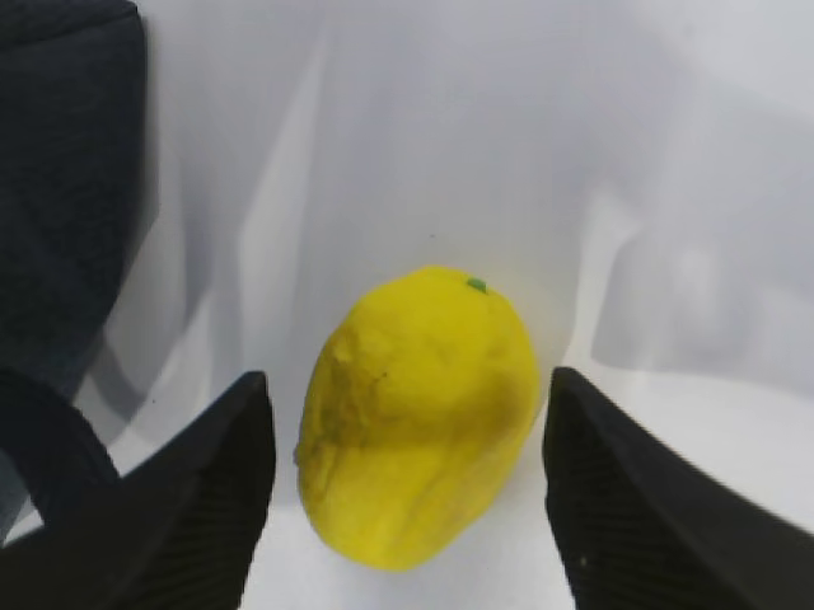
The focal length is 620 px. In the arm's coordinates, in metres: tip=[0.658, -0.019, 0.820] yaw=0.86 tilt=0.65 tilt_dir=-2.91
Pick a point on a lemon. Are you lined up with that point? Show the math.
Lemon: at (417, 412)
Where the gripper would land if it went straight down: (408, 411)
Offset right in the image ≈ 0.001 m
Offset up in the image ≈ 0.000 m
Image right, in the arm's axes = (cos(yaw), sin(yaw)) = (cos(0.86), sin(0.86)) = (0.652, 0.758)
Image up, in the arm's axes = (-sin(yaw), cos(yaw)) = (-0.758, 0.652)
Move = offset right × image right + offset up × image up = 0.001 × (0.652, 0.758) + 0.000 × (-0.758, 0.652) = (0.001, 0.001) m
Target = tip + move = (0.658, -0.019) + (0.001, 0.001) = (0.659, -0.018) m
Length of the move = √(0.001² + 0.001²) = 0.001 m
Lined up (within 0.02 m)? 0.001 < 0.02, so yes
